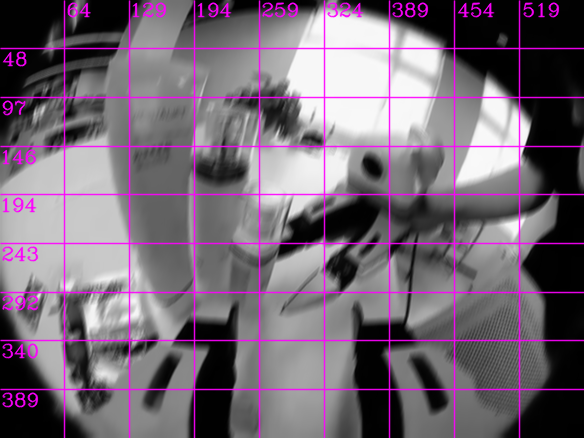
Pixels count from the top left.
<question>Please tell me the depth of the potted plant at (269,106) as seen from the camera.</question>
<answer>approx. 70.5cm</answer>
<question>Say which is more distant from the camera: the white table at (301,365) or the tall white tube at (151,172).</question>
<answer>the white table</answer>
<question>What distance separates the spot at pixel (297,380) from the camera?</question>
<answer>approx. 12.2cm</answer>
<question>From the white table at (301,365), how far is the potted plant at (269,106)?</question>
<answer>approx. 83.6cm</answer>
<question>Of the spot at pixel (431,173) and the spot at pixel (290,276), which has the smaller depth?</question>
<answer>the spot at pixel (431,173)</answer>
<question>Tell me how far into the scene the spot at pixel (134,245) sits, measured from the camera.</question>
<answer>approx. 8.1cm</answer>
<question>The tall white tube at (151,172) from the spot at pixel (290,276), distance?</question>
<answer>approx. 19.2cm</answer>
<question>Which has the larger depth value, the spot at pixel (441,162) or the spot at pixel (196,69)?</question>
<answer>the spot at pixel (441,162)</answer>
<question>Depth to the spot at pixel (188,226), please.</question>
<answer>approx. 11.8cm</answer>
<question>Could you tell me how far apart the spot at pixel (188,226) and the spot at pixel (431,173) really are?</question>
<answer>approx. 19.5cm</answer>
